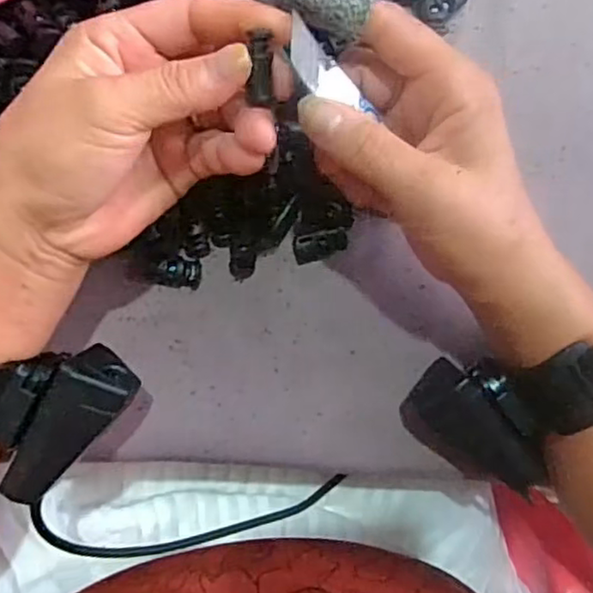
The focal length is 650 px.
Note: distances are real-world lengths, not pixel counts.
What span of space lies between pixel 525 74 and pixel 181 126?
20.2 cm

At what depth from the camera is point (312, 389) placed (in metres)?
0.343

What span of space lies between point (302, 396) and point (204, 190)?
0.380 ft

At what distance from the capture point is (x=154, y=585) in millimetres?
329

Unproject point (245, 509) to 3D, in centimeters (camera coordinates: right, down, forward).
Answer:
(-2.8, 12.5, 39.7)

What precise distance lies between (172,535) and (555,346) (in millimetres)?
244

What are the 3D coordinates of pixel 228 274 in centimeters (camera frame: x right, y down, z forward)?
(-3.3, -1.2, 34.1)

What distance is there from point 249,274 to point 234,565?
0.144m

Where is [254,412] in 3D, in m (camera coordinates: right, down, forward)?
(-0.019, 0.058, 0.339)

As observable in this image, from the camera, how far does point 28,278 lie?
0.266 m

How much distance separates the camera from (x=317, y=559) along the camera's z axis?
339 mm

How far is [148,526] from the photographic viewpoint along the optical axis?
39.8 cm

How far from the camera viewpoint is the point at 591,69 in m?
0.357

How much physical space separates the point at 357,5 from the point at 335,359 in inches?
6.91

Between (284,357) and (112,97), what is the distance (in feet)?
0.521

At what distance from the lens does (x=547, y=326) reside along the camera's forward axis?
0.884 feet

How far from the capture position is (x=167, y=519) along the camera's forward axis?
0.396m

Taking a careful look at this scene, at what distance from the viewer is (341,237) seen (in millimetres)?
337
